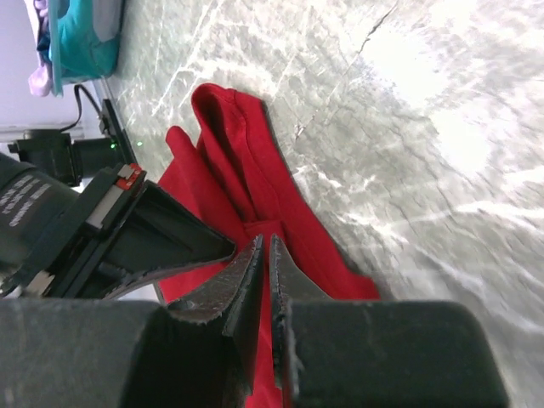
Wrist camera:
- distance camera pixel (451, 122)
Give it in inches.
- Approximately 5.3 in.
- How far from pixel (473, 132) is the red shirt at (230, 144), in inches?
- Around 6.4 in, point to point.
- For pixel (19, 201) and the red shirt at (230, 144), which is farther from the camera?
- The red shirt at (230, 144) is the farther one.
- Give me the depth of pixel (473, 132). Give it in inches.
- Roughly 5.1 in from the viewpoint.
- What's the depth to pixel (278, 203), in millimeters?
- The depth is 223 mm.
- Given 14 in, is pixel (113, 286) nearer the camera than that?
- Yep
